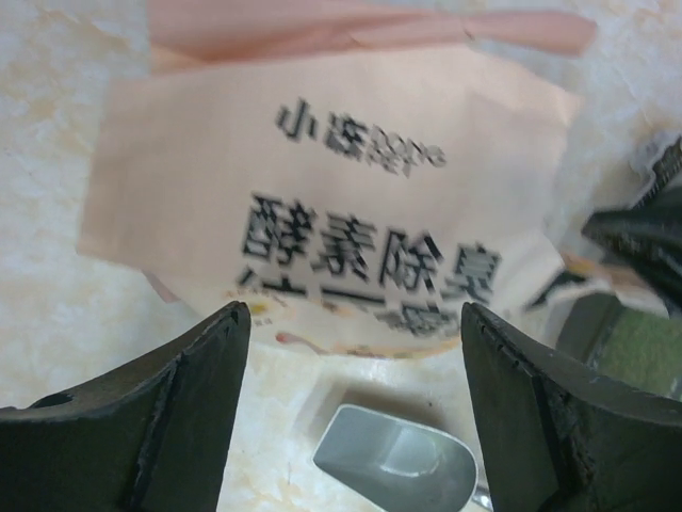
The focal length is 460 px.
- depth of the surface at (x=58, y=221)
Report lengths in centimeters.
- Approximately 31.7 cm
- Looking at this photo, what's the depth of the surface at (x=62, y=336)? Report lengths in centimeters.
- Approximately 32.9 cm
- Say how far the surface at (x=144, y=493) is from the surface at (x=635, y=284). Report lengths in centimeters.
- Approximately 23.6 cm
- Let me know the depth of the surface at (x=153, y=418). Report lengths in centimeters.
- Approximately 7.9 cm
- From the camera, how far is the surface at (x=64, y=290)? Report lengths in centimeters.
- Approximately 32.5 cm
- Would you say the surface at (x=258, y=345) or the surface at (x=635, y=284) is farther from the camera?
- The surface at (x=258, y=345)
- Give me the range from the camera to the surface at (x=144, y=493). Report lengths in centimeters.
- Approximately 7.6 cm
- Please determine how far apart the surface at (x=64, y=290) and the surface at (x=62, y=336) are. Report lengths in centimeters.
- Approximately 3.3 cm
